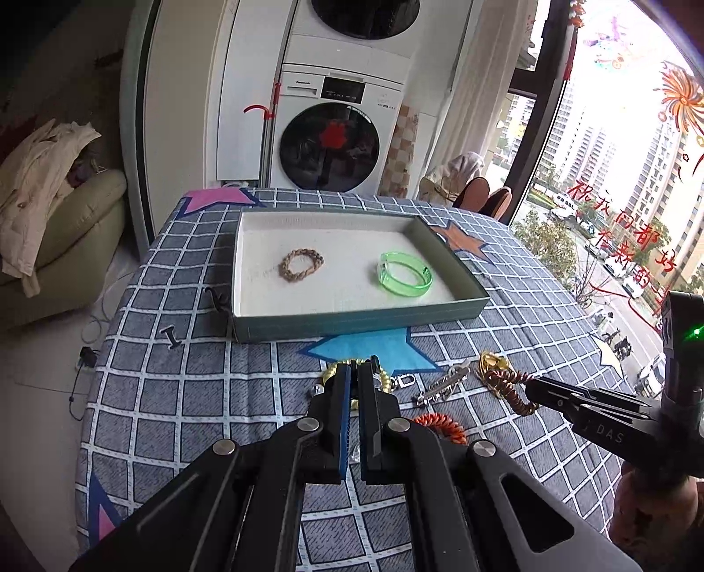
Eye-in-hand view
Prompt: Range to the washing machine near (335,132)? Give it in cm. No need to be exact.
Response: 110

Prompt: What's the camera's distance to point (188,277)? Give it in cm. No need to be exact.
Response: 28

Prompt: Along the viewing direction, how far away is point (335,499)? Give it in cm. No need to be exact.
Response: 15

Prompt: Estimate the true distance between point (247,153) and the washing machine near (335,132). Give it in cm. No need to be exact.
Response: 43

